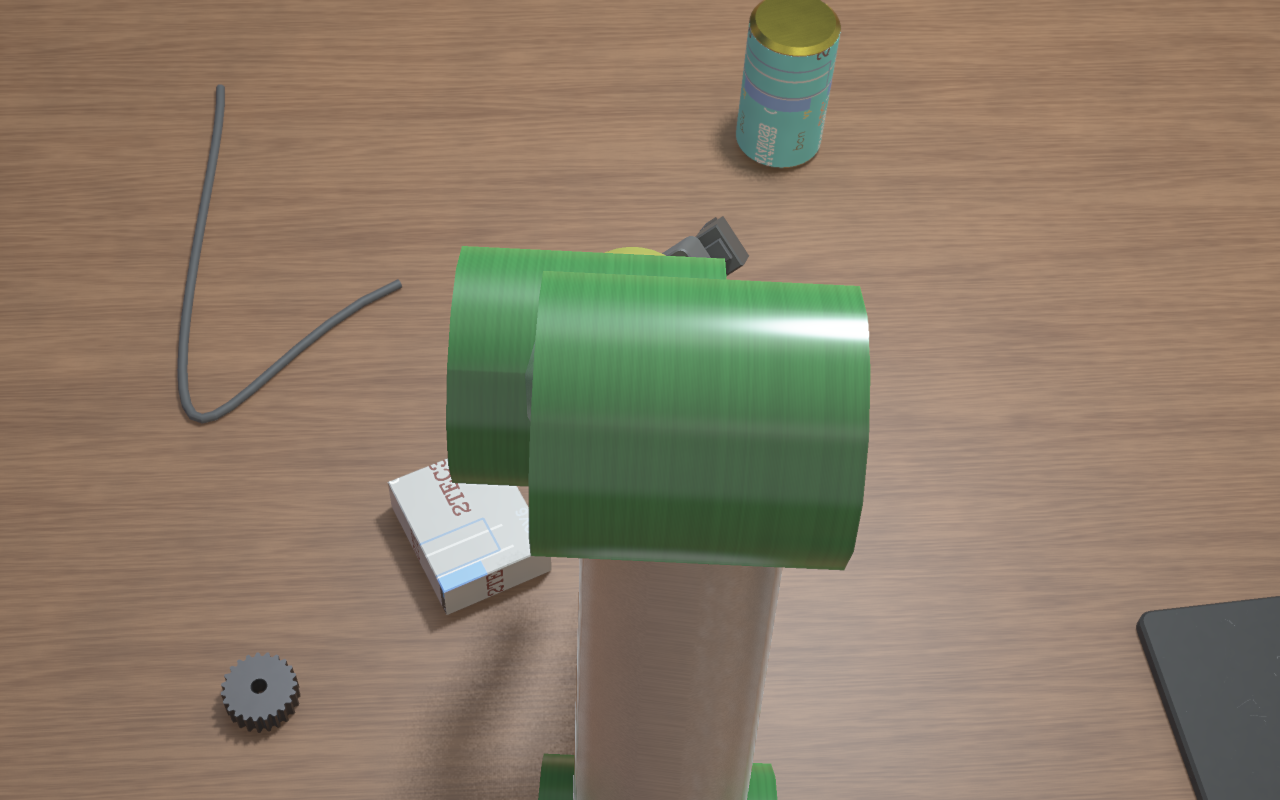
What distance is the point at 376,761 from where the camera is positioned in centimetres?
96.7

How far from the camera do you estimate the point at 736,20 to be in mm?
1357

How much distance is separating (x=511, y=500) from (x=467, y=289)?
427 millimetres

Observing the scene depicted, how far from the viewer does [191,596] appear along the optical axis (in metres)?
1.026

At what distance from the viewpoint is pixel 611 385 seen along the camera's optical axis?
0.508m

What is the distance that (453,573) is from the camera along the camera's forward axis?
1.008 metres

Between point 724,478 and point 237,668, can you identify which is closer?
point 724,478

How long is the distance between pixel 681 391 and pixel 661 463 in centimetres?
2.3

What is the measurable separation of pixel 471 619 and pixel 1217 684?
0.460 meters

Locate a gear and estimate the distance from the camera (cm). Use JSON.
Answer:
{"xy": [266, 702], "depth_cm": 96.8}

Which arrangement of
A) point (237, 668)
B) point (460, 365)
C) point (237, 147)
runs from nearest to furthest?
point (460, 365) → point (237, 668) → point (237, 147)

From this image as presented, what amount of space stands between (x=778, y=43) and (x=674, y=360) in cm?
70.2

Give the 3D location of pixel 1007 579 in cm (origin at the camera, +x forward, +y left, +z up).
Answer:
(105.5, -23.6, -11.5)

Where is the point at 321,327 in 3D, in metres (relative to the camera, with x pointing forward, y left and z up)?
(1.145, 0.222, 0.051)

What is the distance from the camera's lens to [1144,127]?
1.302m

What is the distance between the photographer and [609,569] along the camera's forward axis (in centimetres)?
56.7

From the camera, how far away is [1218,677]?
39.63 inches

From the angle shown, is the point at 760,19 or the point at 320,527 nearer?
the point at 320,527
